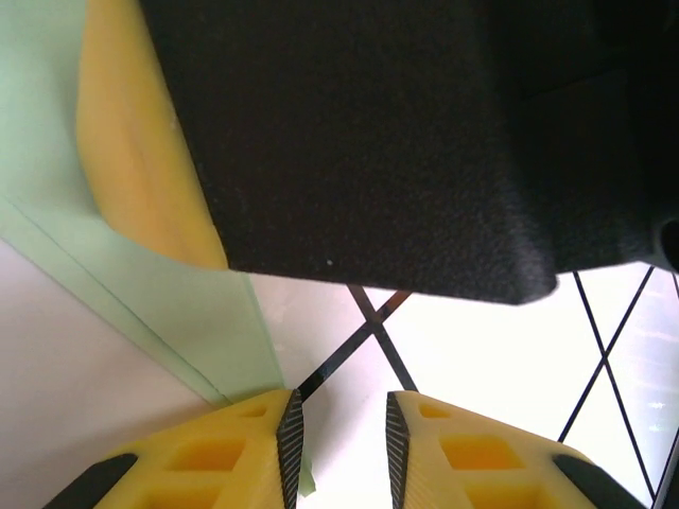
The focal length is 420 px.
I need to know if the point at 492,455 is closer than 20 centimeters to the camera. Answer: Yep.
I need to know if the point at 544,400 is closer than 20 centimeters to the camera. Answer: Yep.
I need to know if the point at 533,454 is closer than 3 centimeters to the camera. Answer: Nope.
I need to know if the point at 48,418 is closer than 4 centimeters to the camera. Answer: Nope.
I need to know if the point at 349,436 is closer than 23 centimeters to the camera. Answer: Yep.
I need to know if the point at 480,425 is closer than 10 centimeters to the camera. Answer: Yep.
